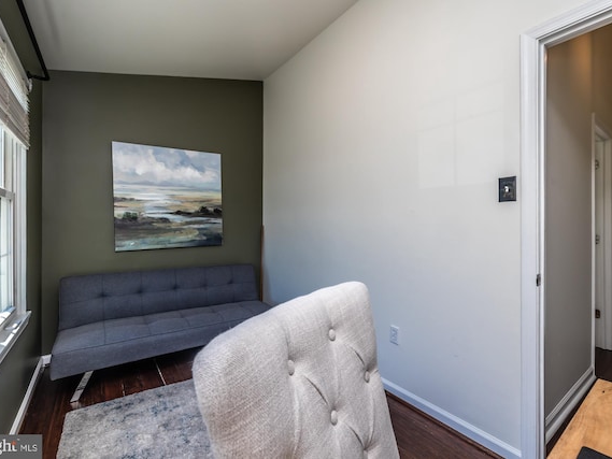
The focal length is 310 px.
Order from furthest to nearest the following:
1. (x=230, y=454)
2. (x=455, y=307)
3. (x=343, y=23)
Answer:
(x=343, y=23) > (x=455, y=307) > (x=230, y=454)

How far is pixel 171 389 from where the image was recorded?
7.45 ft

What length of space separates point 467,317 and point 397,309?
47 cm

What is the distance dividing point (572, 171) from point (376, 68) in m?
1.44

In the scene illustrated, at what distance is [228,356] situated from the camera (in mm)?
507

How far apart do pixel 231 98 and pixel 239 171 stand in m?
0.79

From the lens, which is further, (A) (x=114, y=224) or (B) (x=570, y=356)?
(A) (x=114, y=224)

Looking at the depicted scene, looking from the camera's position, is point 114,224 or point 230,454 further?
point 114,224

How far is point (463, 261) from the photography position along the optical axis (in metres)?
1.74

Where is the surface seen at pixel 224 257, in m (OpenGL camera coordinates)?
(-0.89, -0.31, -3.47)

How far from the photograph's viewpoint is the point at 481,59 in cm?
164

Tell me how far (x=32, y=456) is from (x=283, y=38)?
3115 mm

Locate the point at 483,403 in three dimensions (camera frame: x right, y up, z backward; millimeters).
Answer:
(942, -926, -1653)

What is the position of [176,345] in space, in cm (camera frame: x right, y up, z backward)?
(-99, -89, -244)

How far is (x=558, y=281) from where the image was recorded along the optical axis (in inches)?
72.2

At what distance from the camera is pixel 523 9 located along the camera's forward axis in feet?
4.84

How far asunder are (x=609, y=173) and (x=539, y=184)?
7.17ft

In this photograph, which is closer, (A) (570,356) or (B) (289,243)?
(A) (570,356)

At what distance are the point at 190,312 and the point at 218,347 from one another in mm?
2546

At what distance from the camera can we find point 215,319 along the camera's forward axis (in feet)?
8.79

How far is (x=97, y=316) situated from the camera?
8.67 feet

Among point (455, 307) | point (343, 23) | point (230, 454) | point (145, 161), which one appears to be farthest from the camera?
point (145, 161)

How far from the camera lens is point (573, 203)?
2.01 m
